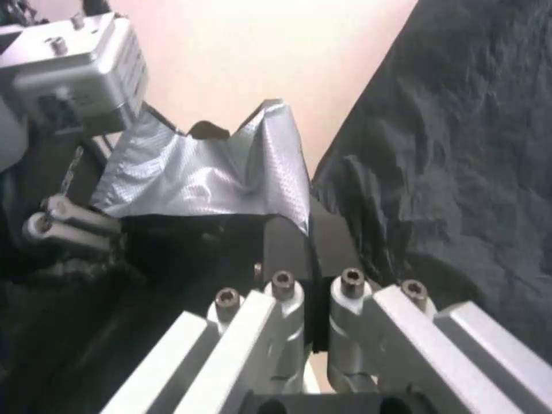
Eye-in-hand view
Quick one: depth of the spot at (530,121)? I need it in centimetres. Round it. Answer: Roughly 30 cm.
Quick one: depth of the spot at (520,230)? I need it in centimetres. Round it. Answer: Roughly 29 cm.
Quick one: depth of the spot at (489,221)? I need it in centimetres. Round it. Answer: Roughly 30 cm.
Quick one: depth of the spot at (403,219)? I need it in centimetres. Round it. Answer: Roughly 33 cm.
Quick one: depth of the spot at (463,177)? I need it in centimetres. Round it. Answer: Roughly 32 cm.
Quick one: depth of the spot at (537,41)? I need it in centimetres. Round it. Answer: Roughly 30 cm.
